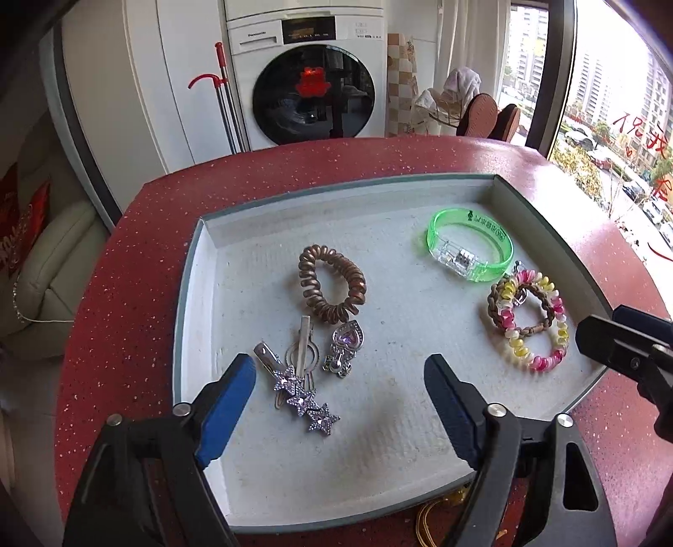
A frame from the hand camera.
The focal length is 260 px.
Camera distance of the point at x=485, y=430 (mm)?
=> 63
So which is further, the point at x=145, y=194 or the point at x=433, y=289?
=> point at x=145, y=194
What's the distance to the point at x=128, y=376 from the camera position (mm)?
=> 141
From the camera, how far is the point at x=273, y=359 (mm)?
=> 137
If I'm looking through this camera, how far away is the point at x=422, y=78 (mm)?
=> 863
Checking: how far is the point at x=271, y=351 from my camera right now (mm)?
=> 142
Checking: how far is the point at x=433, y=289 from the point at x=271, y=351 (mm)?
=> 113
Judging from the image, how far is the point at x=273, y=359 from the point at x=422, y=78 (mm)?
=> 1312
